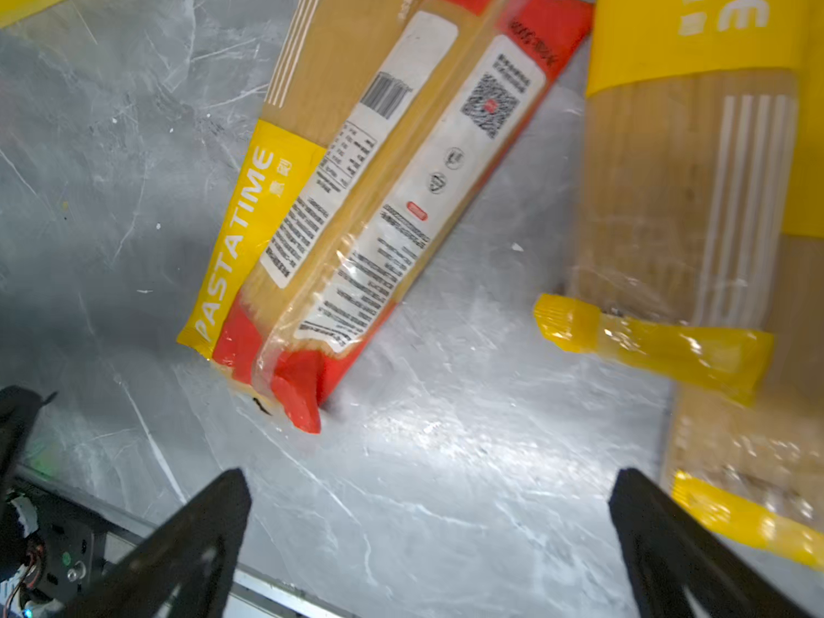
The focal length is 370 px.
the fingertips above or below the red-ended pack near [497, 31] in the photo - Below.
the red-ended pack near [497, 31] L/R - Right.
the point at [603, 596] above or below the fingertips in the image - Below.
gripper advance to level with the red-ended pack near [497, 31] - 163 millimeters.
